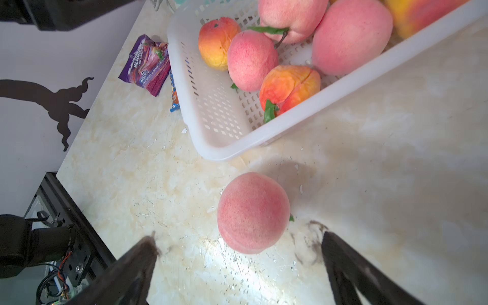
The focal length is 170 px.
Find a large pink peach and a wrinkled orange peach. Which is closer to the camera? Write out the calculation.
Large pink peach: pixel (253, 210), depth ≈ 16.3 cm
Wrinkled orange peach: pixel (219, 31), depth ≈ 25.7 cm
Comparison: 16.3 < 25.7
Answer: large pink peach
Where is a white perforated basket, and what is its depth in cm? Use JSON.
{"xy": [222, 115], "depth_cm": 24.9}
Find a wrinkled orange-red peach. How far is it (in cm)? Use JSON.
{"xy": [414, 13], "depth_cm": 16.9}
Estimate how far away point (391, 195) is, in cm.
18.5
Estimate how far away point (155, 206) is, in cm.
32.2
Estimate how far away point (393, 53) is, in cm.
12.6
